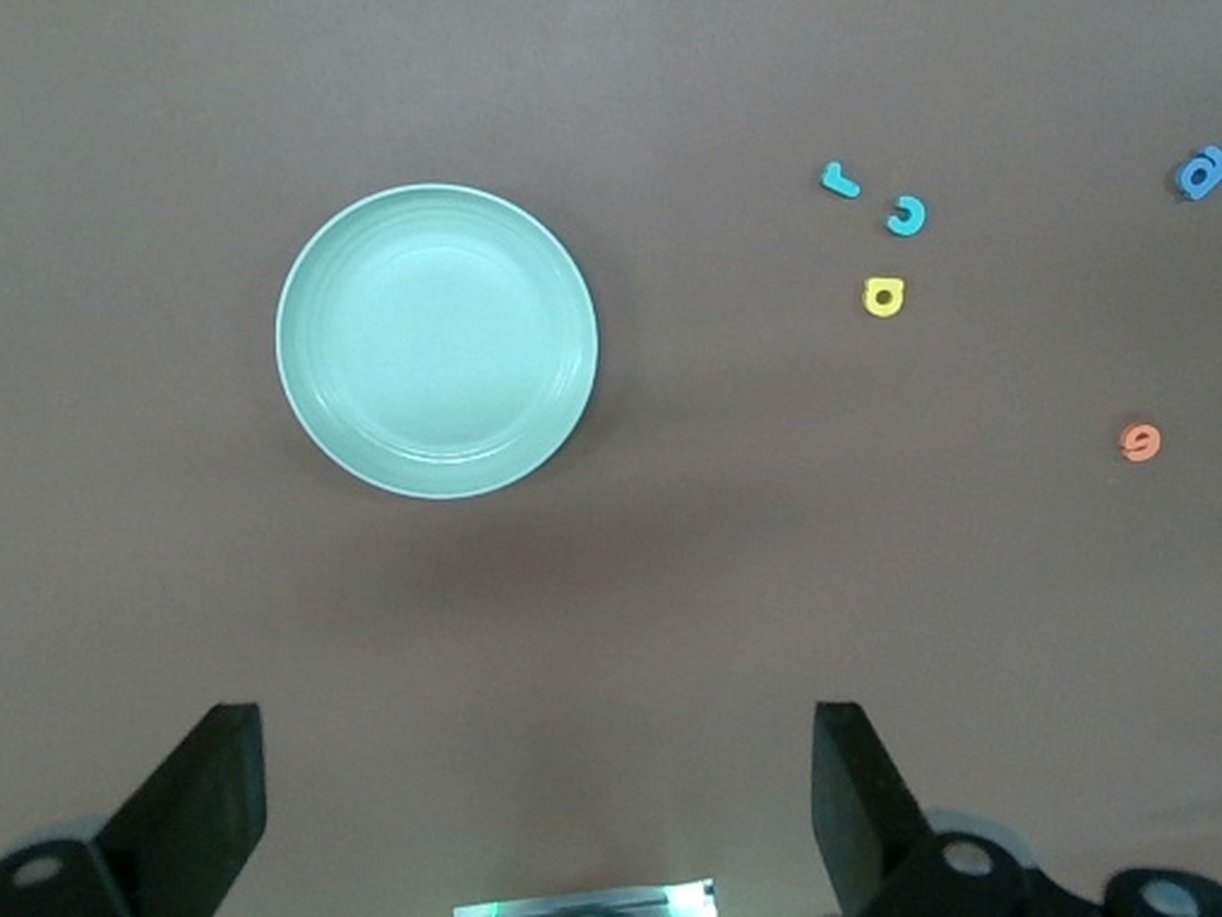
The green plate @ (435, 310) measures 19.8 cm across.
